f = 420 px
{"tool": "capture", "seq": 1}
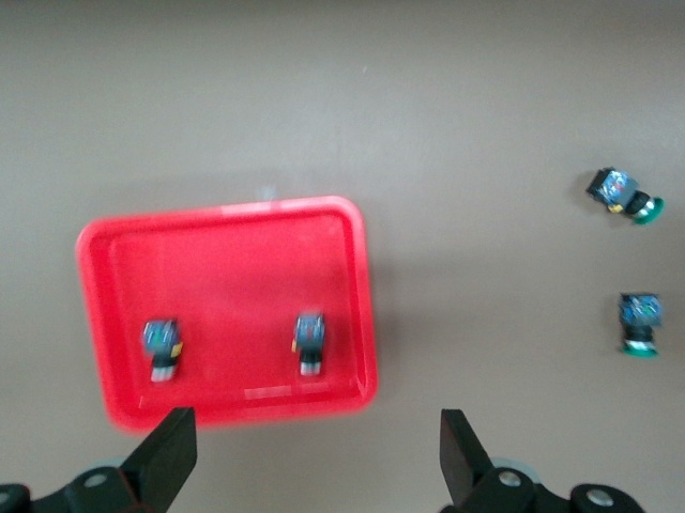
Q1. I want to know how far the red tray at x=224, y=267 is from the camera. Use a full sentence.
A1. The distance from the camera to the red tray at x=224, y=267 is 19.9 inches.

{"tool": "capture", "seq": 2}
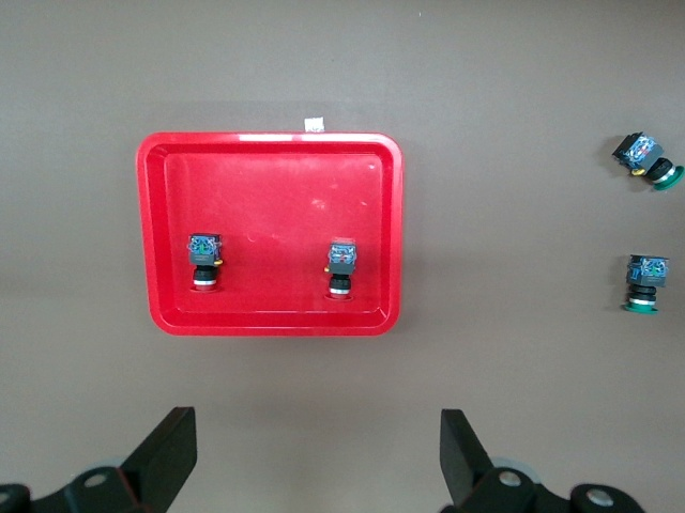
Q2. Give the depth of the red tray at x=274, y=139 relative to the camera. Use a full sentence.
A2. The depth at the red tray at x=274, y=139 is 20.0 inches.

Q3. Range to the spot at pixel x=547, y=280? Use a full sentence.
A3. The distance from the camera to the spot at pixel x=547, y=280 is 22.6 inches.

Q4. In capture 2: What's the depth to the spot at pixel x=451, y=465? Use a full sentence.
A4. The z-distance from the camera to the spot at pixel x=451, y=465 is 5.2 inches.

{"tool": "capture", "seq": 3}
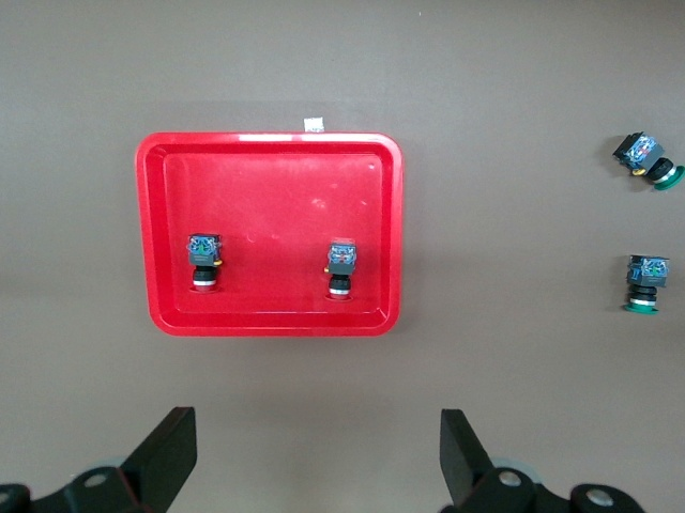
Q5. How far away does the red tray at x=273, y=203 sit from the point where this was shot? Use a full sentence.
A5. The red tray at x=273, y=203 sits 21.5 inches from the camera.

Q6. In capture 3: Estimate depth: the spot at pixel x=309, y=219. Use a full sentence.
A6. The range from the camera to the spot at pixel x=309, y=219 is 21.7 inches.

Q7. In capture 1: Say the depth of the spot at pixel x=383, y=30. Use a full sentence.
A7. The camera sees the spot at pixel x=383, y=30 at a depth of 18.7 inches.

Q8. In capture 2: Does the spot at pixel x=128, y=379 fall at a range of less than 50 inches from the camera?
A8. Yes.

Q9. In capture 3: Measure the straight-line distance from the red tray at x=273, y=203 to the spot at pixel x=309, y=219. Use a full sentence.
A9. The Euclidean distance from the red tray at x=273, y=203 to the spot at pixel x=309, y=219 measures 2.0 inches.

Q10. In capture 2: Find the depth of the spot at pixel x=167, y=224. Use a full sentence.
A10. Seen from the camera, the spot at pixel x=167, y=224 lies at a depth of 21.5 inches.

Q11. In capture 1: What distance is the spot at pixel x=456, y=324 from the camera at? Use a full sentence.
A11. Relative to the camera, the spot at pixel x=456, y=324 sits at a depth of 20.8 inches.

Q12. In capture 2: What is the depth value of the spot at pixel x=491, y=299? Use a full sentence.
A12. The spot at pixel x=491, y=299 sits 22.8 inches from the camera.

